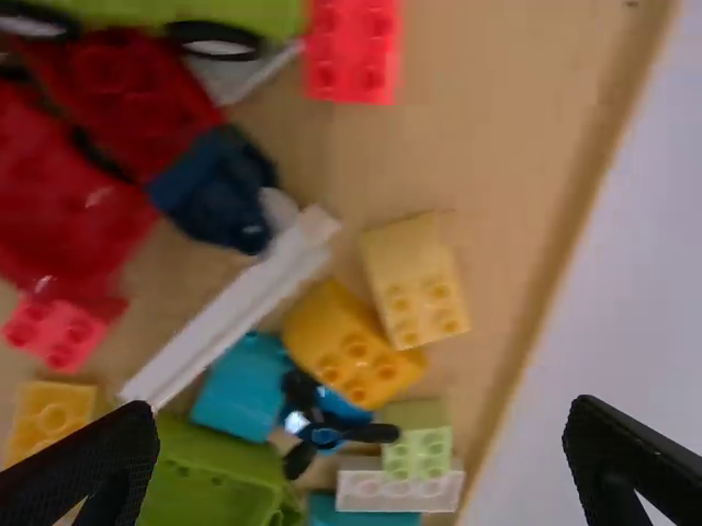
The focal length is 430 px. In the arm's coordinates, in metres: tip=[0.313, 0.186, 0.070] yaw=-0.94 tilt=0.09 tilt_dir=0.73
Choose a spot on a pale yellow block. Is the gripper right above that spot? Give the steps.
Pale yellow block: at (417, 279)
Where the gripper would land: (363, 283)
Error right in the picture ≈ 0.020 m
Error up in the picture ≈ 0.002 m
Picture right, in the arm's axes = (cos(yaw), sin(yaw)) = (cos(-0.94), sin(-0.94)) = (0.590, -0.808)
Picture up, in the arm's axes = (-sin(yaw), cos(yaw)) = (0.808, 0.590)
Move = error right × picture right + error up × picture up = 0.020 × (0.590, -0.808) + 0.002 × (0.808, 0.590) = (0.013, -0.015) m
Target = tip + move = (0.313, 0.186) + (0.013, -0.015) = (0.326, 0.171) m
Distance to move = √(0.013² + (-0.015)²) = 0.01985 m
Lined up (within 0.02 m)? 0.01985 < 0.02, so yes
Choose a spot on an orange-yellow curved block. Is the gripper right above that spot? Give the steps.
Orange-yellow curved block: at (350, 344)
Where the gripper would land: (363, 283)
Error right in the picture ≈ -0.005 m
Error up in the picture ≈ -0.026 m
Picture right, in the arm's axes = (cos(yaw), sin(yaw)) = (cos(-0.94), sin(-0.94)) = (0.590, -0.808)
Picture up, in the arm's axes = (-sin(yaw), cos(yaw)) = (0.808, 0.590)
Move = error right × picture right + error up × picture up = -0.005 × (0.590, -0.808) + (-0.026) × (0.808, 0.590) = (-0.024, -0.011) m
Target = tip + move = (0.313, 0.186) + (-0.024, -0.011) = (0.289, 0.175) m
Distance to move = √((-0.024)² + (-0.011)²) = 0.026 m
Lined up (within 0.02 m)? 0.026 ≥ 0.02, so no
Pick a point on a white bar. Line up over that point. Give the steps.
White bar: at (229, 308)
Where the gripper would land: (363, 283)
Error right in the picture ≈ -0.045 m
Error up in the picture ≈ 0.001 m
Picture right, in the arm's axes = (cos(yaw), sin(yaw)) = (cos(-0.94), sin(-0.94)) = (0.590, -0.808)
Picture up, in the arm's axes = (-sin(yaw), cos(yaw)) = (0.808, 0.590)
Move = error right × picture right + error up × picture up = -0.045 × (0.590, -0.808) + 0.001 × (0.808, 0.590) = (-0.026, 0.037) m
Target = tip + move = (0.313, 0.186) + (-0.026, 0.037) = (0.287, 0.223) m
Distance to move = √((-0.026)² + 0.037²) = 0.045 m
Lined up before moving (within 0.02 m)? 0.045 ≥ 0.02, so no
